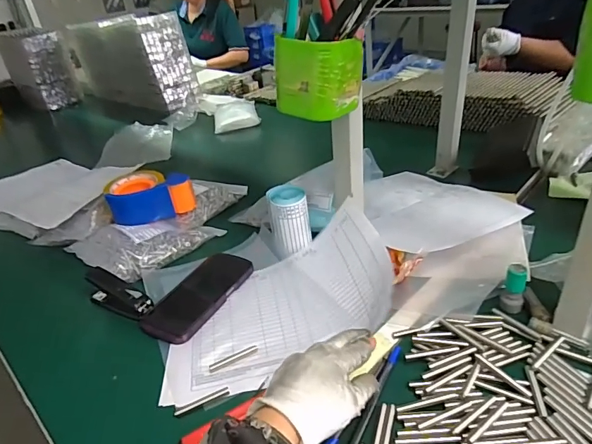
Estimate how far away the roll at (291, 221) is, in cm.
62.7
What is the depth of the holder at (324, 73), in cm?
46.4
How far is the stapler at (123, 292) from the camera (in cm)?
58.2
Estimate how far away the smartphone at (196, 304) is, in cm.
59.5
